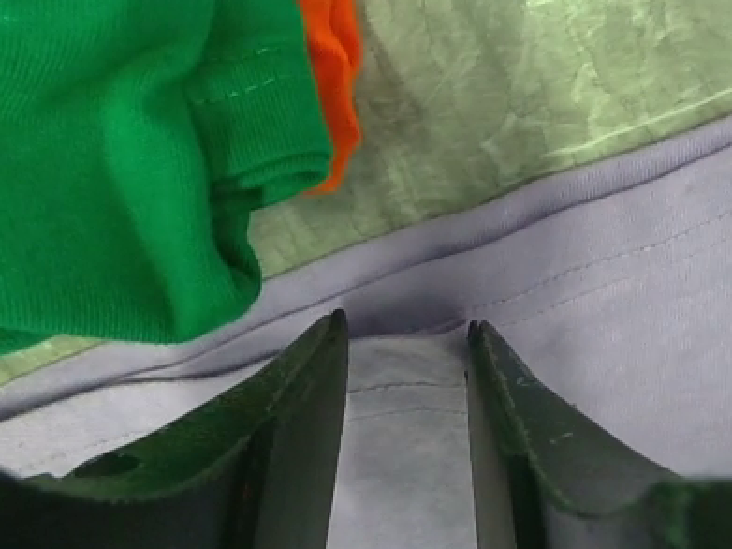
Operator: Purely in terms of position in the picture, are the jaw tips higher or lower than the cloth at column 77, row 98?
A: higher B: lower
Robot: B
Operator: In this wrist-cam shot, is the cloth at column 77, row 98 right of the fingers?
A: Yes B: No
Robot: B
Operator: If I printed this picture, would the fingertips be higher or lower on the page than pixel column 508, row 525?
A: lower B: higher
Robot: B
